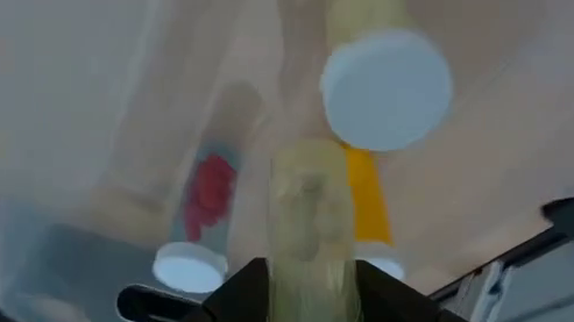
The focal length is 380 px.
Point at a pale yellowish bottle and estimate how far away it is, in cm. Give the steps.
Position in the image: (309, 279)
Edge pixels: (268, 265), (355, 265)
Size in pixels = 355 - 268 = 87 px
Real size ~ 2.2 cm
Depth = focal length * real size / size in pixels = 380 * 2.2 / 87 = 9.6 cm
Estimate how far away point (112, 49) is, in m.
0.150
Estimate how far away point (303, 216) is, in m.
0.096
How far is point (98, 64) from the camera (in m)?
0.155
